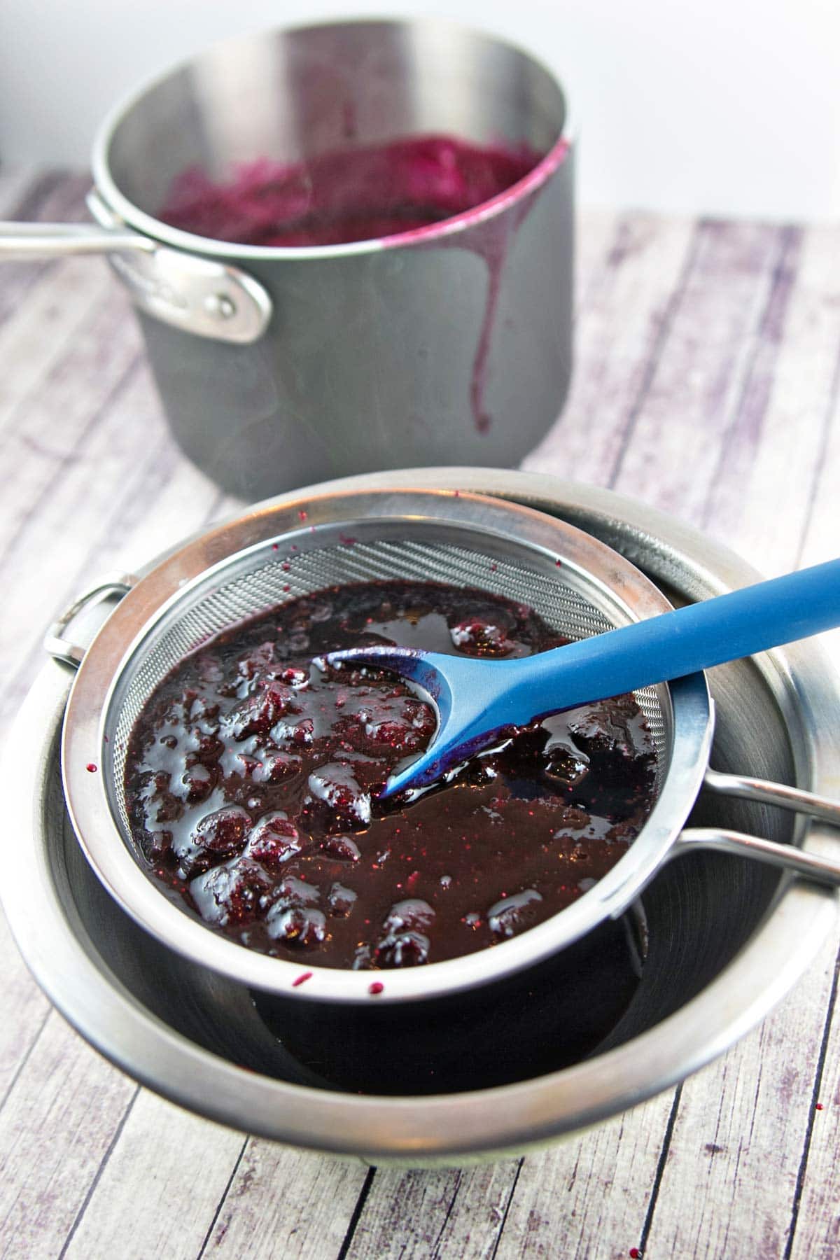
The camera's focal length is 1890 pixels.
(1) Estimate the fine mesh sieve located at (x=330, y=562)'s real width, not how big it looks in the image.
Solution: I'd estimate 19.1 cm.
(2) From this photo, how wide is the cooked blueberry pulp located at (x=325, y=764)?
Solution: Best guess: 14.8 cm.
(3) What's the end-to-end length of the metal pot rim located at (x=321, y=252)?
Solution: That's around 18.2 cm.
(4) How do the metal pot rim located at (x=321, y=252) and the cooked blueberry pulp located at (x=325, y=764) compare, which is closer to the camera?
Solution: The cooked blueberry pulp is nearer the lens.
(5) Where along the depth axis is the fine mesh sieve located at (x=330, y=562), counting from the camera?
Solution: 60.1 cm or so.
